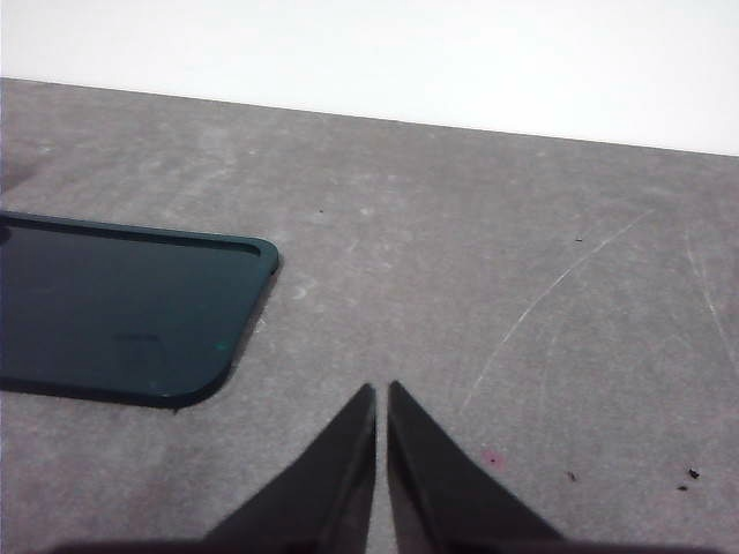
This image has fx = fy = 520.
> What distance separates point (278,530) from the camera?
approx. 0.068 metres
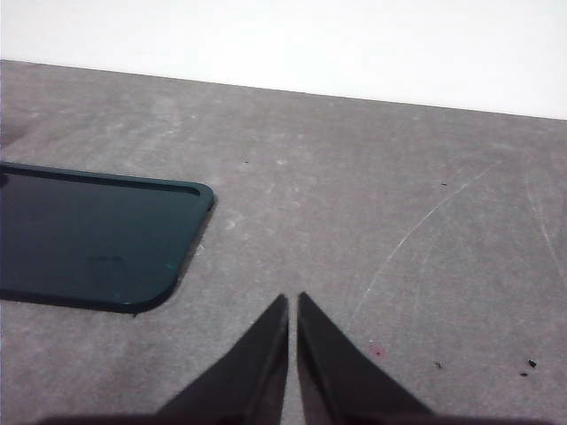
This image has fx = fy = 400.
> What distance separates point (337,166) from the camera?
approx. 0.470 metres
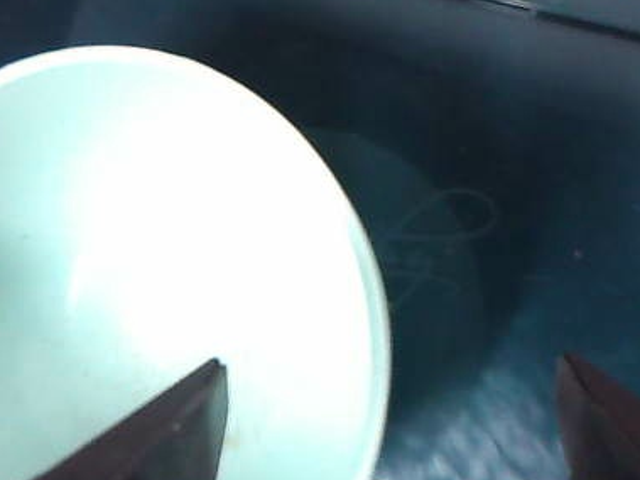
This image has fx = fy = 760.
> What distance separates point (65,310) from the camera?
approx. 0.209 metres
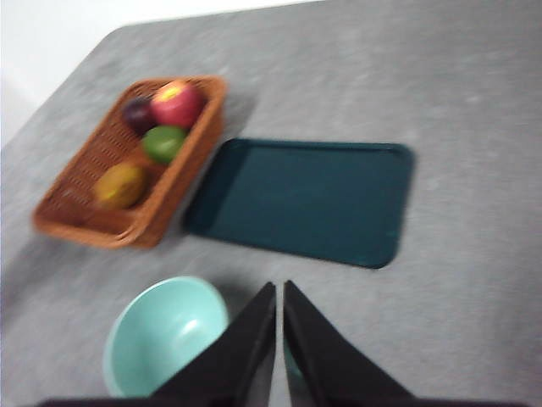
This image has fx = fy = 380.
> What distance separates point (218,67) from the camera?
approx. 0.690 metres
